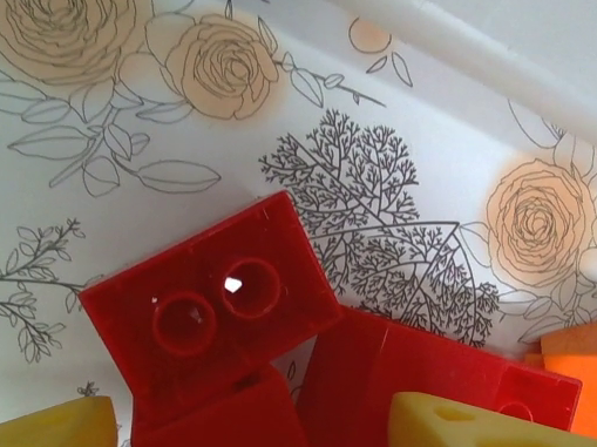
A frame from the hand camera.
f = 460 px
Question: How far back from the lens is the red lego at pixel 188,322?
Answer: 9.8 centimetres

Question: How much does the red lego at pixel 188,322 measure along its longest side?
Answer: 4.7 centimetres

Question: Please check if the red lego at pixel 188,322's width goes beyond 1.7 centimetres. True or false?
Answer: true

